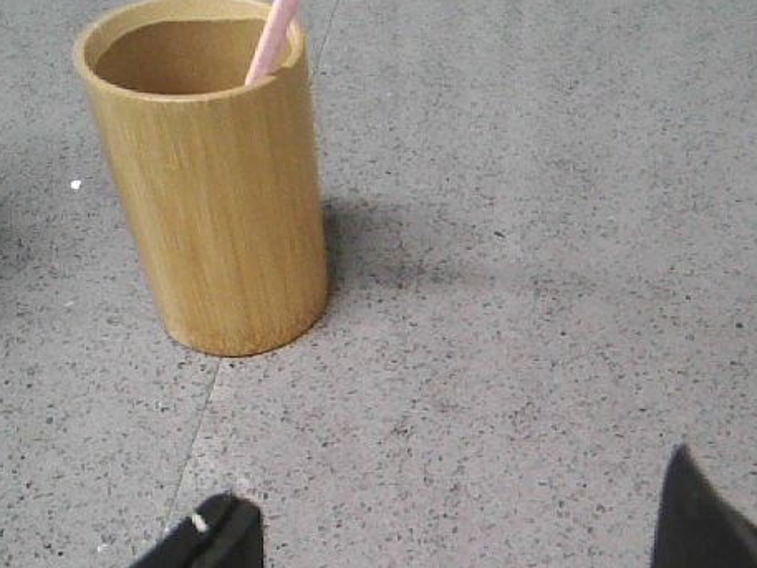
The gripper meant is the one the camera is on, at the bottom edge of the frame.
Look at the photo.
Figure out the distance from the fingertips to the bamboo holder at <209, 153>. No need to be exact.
About 21 centimetres straight-line.
